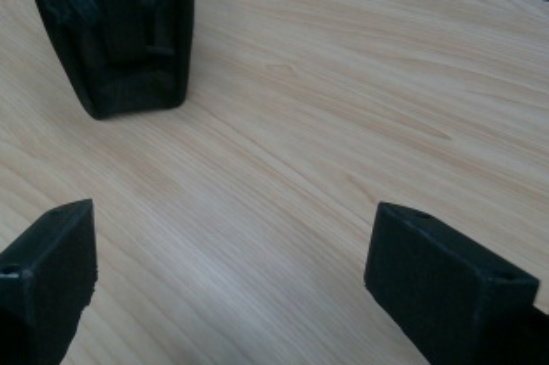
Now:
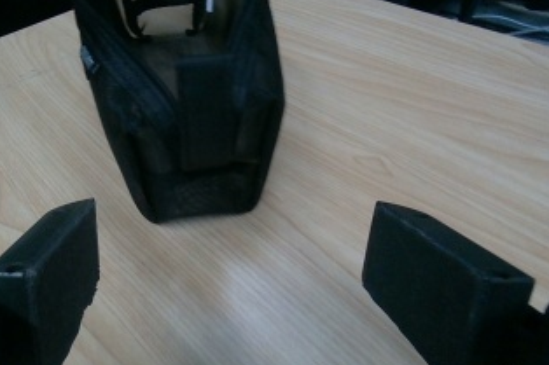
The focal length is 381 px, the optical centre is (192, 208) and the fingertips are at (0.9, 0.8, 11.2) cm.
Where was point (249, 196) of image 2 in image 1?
[174, 91]
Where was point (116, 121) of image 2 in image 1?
[52, 19]
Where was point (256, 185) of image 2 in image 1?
[179, 82]
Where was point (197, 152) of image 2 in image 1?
[119, 41]
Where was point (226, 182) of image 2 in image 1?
[153, 78]
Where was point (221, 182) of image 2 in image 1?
[148, 78]
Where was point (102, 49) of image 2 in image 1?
out of view
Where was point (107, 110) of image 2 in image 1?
[45, 13]
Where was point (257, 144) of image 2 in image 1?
[172, 35]
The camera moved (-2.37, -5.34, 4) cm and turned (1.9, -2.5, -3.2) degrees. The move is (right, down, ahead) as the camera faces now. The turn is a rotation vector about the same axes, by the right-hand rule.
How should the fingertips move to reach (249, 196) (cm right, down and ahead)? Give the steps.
Match in image 1: (174, 91)
Lens distortion: small
Without the rotation = (174, 91) rotated by (-1.9, 2.5, 3.2) degrees = (197, 104)
Parallax in y = 104 - 196 = -92 px
Pixels from centre = 104 - 208 = -104 px
Depth = (focal length × move down - pixels from centre × move ahead) / parallax = (381 × (-5.34) - (-104) × 4) / (-92) = (-2034.54 - (-416)) / (-92) = -1618.54 / (-92) = 17.6 cm
Right of the camera = (x - centre x) × depth / focal length = (249 - 192) × 17.6 / 381 = 2.6 cm
Down from the camera = (y - centre y) × depth / focal length = (196 - 208) × 17.6 / 381 = -0.6 cm
Offset = (right, down, depth) - fingertips = (2.6, -0.6, 17.6) - (0.9, 0.8, 11.2) = (1.7, -1.4, 6.4) cm
Would the fingertips close on that exact spot? no
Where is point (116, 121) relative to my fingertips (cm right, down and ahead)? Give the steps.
Match in image 1: (52, 19)
Lens distortion: small
Without the rotation = (52, 19) rotated by (-1.9, 2.5, 3.2) degrees = (83, 30)
Parallax in y = 30 - 121 = -91 px
Pixels from centre = 30 - 208 = -178 px
Depth = (focal length × move down - pixels from centre × move ahead) / parallax = (381 × (-5.34) - (-178) × 4) / (-91) = (-2034.54 - (-712)) / (-91) = -1322.54 / (-91) = 14.5 cm
Right of the camera = (x - centre x) × depth / focal length = (116 - 192) × 14.5 / 381 = -2.9 cm
Down from the camera = (y - centre y) × depth / focal length = (121 - 208) × 14.5 / 381 = -3.3 cm
Offset = (right, down, depth) - fingertips = (-2.9, -3.3, 14.5) - (0.9, 0.8, 11.2) = (-3.8, -4.1, 3.3) cm
Would the fingertips close on that exact spot? no
